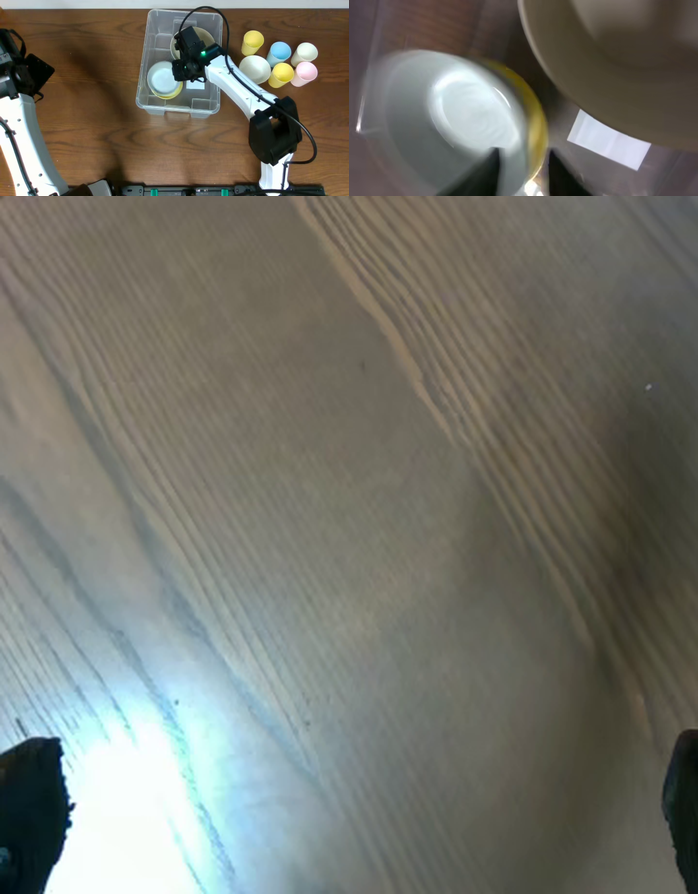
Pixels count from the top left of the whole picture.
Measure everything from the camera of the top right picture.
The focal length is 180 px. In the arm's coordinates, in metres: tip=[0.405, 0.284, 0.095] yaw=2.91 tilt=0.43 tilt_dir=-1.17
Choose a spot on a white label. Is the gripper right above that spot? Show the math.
White label: at (608, 138)
Spot straight below the gripper: (546, 121)
Gap right in the image ≈ 0.063 m
Gap up in the image ≈ -0.013 m
Image right, in the arm's axes = (cos(yaw), sin(yaw)) = (cos(2.91), sin(2.91)) = (-0.973, 0.230)
Image up, in the arm's axes = (-sin(yaw), cos(yaw)) = (-0.230, -0.973)
Move = gap right * image right + gap up * image up = 0.063 * (-0.973, 0.230) + (-0.013) * (-0.230, -0.973) = (-0.058, 0.027) m
Goal = tip + move = (0.405, 0.284) + (-0.058, 0.027) = (0.347, 0.311) m
Length of the move = sqrt((-0.058)^2 + 0.027^2) = 0.064 m
Lined up (within 0.02 m)? 0.064 >= 0.02, so no
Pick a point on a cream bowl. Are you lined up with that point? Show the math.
Cream bowl: at (610, 54)
Spot straight below the gripper: (546, 121)
Gap right in the image ≈ 0.059 m
Gap up in the image ≈ 0.069 m
Image right, in the arm's axes = (cos(yaw), sin(yaw)) = (cos(2.91), sin(2.91)) = (-0.973, 0.230)
Image up, in the arm's axes = (-sin(yaw), cos(yaw)) = (-0.230, -0.973)
Move = gap right * image right + gap up * image up = 0.059 * (-0.973, 0.230) + 0.069 * (-0.230, -0.973) = (-0.073, -0.054) m
Goal = tip + move = (0.405, 0.284) + (-0.073, -0.054) = (0.332, 0.230) m
Length of the move = sqrt((-0.073)^2 + (-0.054)^2) = 0.091 m
Lined up (within 0.02 m)? 0.091 >= 0.02, so no
